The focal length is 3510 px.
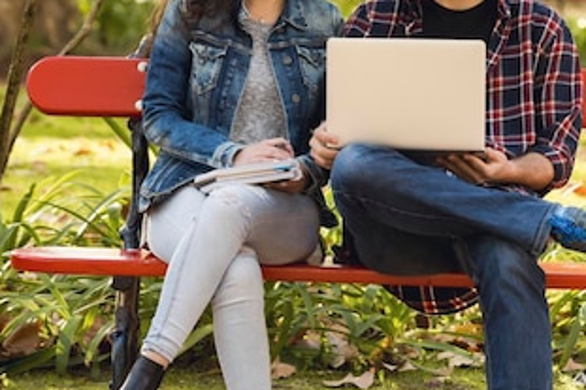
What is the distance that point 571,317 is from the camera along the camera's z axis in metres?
9.94

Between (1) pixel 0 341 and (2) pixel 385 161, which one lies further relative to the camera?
(1) pixel 0 341

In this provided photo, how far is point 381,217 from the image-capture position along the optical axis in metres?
8.08

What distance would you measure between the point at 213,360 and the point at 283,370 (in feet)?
0.85

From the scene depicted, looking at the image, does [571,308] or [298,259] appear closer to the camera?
[298,259]

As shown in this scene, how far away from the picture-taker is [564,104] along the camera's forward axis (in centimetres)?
856

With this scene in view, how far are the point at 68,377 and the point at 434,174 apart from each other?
192 centimetres

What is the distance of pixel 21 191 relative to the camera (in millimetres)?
15221

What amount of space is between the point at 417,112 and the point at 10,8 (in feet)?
59.4

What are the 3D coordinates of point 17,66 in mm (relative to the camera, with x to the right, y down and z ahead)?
(-774, -361, 9901)

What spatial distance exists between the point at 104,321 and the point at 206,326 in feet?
1.68

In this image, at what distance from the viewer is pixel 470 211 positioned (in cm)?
786

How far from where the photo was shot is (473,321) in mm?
10161

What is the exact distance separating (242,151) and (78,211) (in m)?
2.59

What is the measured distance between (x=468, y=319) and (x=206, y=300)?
227 cm

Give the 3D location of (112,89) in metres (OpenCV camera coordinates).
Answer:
(-0.47, -0.27, 9.10)

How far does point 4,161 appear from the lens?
396 inches

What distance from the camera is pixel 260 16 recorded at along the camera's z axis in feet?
29.0

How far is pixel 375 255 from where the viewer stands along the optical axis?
8.23 metres

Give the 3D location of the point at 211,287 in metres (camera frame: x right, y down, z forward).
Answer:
(-0.19, 0.21, 8.03)
